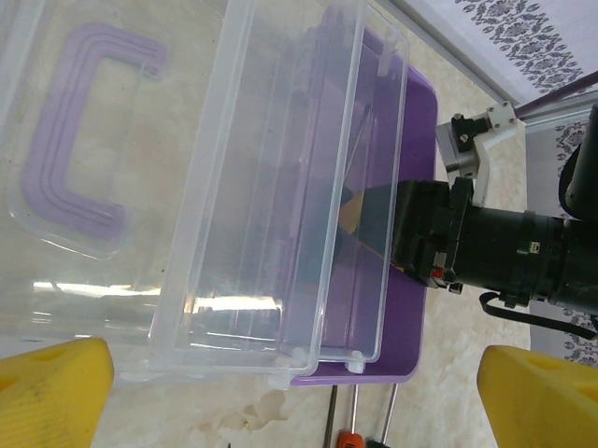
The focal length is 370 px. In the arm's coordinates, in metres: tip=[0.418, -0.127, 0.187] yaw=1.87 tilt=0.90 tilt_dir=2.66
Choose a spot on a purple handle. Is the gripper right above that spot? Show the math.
Purple handle: at (92, 42)
Going straight down, the gripper lands at: (107, 311)
Gap right in the image ≈ -0.022 m
Gap up in the image ≈ 0.164 m
Image right, in the arm's axes = (cos(yaw), sin(yaw)) = (cos(1.87), sin(1.87)) = (-0.295, 0.956)
Image up, in the arm's axes = (-sin(yaw), cos(yaw)) = (-0.956, -0.295)
Move = gap right * image right + gap up * image up = -0.022 * (-0.295, 0.956) + 0.164 * (-0.956, -0.295) = (-0.150, -0.069) m
Target = tip + move = (0.418, -0.127) + (-0.150, -0.069) = (0.268, -0.196) m
Length of the move = sqrt((-0.150)^2 + (-0.069)^2) = 0.165 m
Lined up (within 0.02 m)? 0.165 >= 0.02, so no
